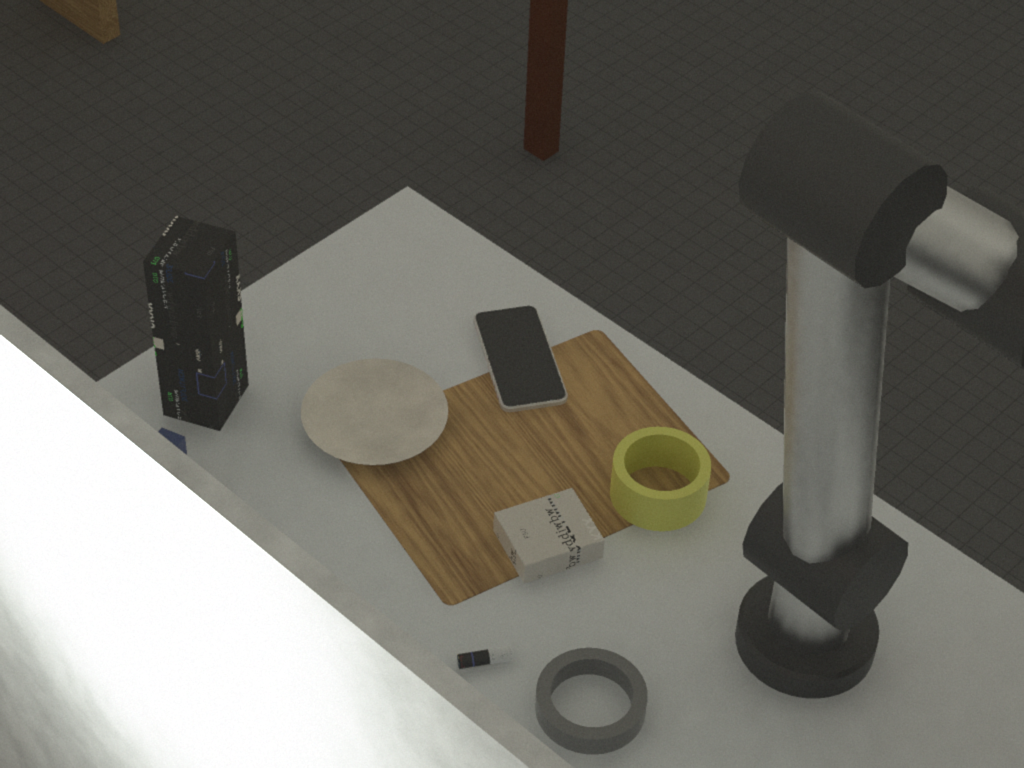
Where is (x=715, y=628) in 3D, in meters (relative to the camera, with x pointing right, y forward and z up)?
(0.194, 1.935, -0.233)

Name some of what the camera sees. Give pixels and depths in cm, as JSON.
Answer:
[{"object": "battery", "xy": [484, 657], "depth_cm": 188.6}, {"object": "phone", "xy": [519, 359], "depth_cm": 216.6}]

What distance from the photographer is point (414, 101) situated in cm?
365.3

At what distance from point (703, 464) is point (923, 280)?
1.852 feet

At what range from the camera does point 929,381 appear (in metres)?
3.194

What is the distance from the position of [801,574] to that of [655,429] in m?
0.306

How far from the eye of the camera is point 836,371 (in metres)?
1.558

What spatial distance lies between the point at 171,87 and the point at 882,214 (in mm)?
2462

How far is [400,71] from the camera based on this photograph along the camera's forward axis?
3.714 m

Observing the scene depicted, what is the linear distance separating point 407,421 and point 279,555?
71.1 cm

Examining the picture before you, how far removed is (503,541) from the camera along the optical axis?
1.986 m

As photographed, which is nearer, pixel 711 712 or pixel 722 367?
pixel 711 712

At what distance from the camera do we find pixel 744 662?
1900 millimetres

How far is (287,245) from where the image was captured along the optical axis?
3371 mm

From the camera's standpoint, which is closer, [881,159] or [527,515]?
[881,159]

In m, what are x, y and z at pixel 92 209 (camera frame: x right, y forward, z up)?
(-0.706, 3.419, 0.294)

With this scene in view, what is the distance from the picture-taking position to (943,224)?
145.7 cm

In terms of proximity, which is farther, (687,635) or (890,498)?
(890,498)
